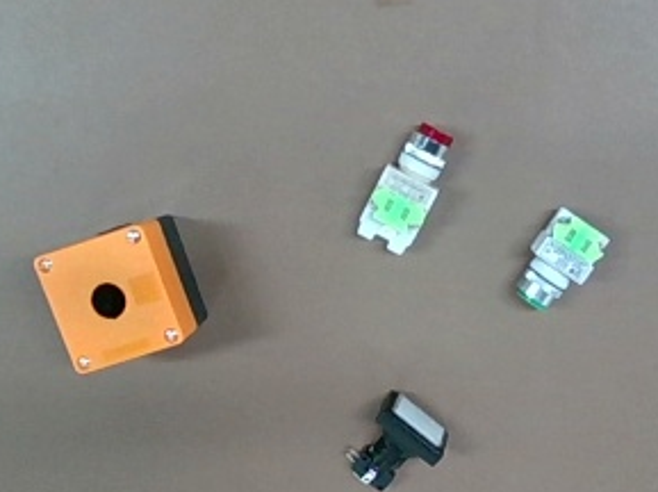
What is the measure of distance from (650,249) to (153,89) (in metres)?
0.342

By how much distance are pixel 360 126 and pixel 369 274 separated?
0.098m

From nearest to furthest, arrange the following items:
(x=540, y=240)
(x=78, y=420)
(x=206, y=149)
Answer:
1. (x=540, y=240)
2. (x=206, y=149)
3. (x=78, y=420)

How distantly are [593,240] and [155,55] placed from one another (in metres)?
0.305

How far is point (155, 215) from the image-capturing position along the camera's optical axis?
0.603 metres

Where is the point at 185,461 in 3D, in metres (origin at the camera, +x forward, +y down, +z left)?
(0.628, 0.151, 0.099)

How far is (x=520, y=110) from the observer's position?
0.565m

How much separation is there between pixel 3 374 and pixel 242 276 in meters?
0.182

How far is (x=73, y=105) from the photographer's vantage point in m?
0.597

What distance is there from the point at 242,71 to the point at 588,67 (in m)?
0.223

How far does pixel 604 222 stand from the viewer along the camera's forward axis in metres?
0.569

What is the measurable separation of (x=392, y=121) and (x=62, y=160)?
0.720 ft

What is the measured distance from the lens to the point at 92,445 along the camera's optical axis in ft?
2.077

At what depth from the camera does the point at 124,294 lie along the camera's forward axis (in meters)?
0.558

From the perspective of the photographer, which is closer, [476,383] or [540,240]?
[540,240]

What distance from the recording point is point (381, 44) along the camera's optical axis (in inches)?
22.38

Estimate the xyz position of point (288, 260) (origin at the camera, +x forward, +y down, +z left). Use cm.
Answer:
(59.7, 1.0, 2.6)

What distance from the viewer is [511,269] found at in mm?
581

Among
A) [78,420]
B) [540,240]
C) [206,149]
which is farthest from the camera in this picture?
[78,420]

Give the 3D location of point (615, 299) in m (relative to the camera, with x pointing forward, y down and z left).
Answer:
(0.576, 0.036, -0.193)

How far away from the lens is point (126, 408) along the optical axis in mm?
626

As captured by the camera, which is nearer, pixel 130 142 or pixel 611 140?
pixel 611 140

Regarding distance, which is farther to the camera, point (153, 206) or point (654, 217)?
point (153, 206)
